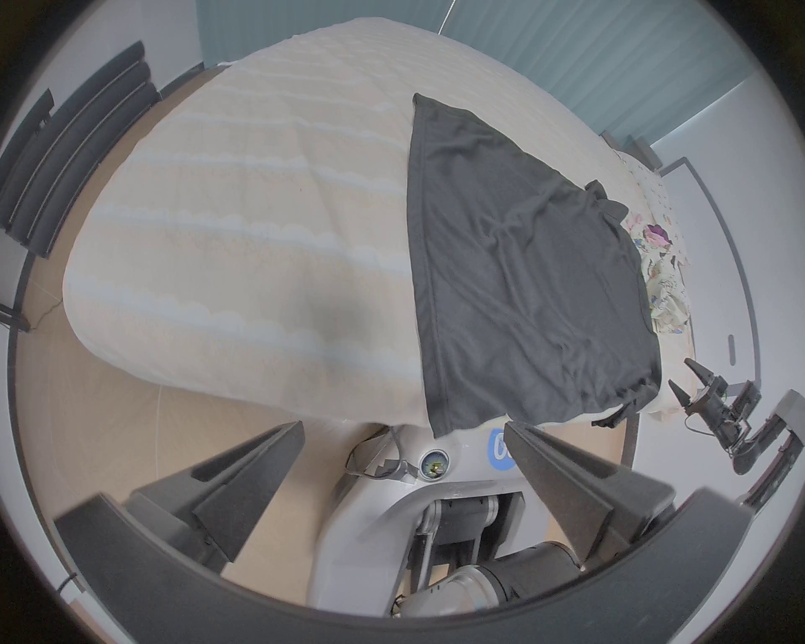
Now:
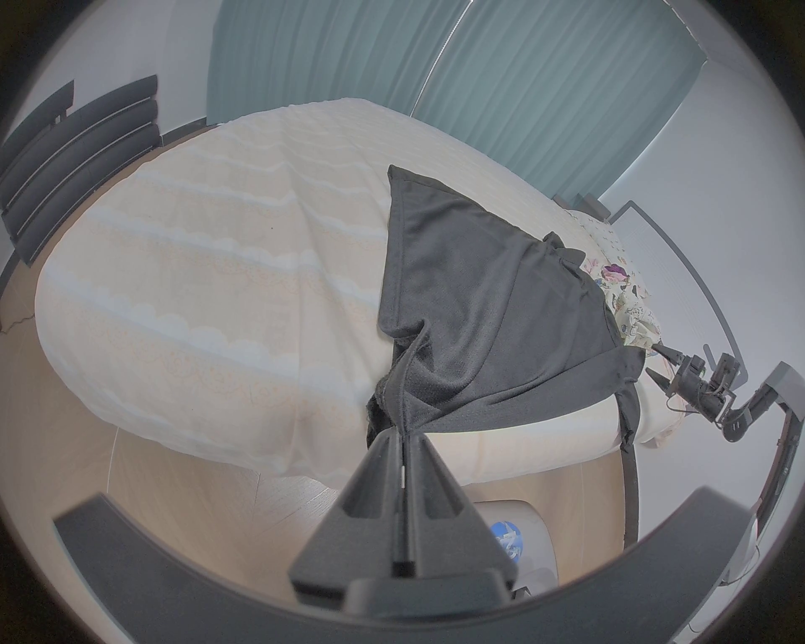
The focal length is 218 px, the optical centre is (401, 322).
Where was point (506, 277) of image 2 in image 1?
[539, 236]
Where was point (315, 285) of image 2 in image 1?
[330, 258]
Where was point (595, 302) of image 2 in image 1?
[630, 267]
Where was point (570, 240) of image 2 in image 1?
[615, 188]
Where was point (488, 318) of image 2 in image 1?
[512, 285]
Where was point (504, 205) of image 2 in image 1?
[546, 142]
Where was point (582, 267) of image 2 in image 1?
[624, 223]
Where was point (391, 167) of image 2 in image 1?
[416, 96]
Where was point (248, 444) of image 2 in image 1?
[281, 410]
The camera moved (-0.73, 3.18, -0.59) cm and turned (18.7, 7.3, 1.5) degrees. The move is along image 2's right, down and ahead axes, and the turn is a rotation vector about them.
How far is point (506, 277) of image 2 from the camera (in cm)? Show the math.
In image 1: (539, 236)
Lens distortion: too large to triangulate
Depth: about 25.9 cm
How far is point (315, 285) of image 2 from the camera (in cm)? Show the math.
In image 1: (330, 258)
Lens distortion: small
With the camera's turn undone = (330, 258) rotated by (-18.7, -7.3, -1.5) degrees = (300, 332)
Parallax in y = 332 - 285 = 47 px
Pixels from centre = 332 - 322 = 10 px
Depth = (focal length * move down - pixels from centre * move ahead) / parallax = (218 * 3.18 - 10 * (-0.59)) / 47 = (693.24 - (-5.9)) / 47 = 699.14 / 47 = 14.9 cm
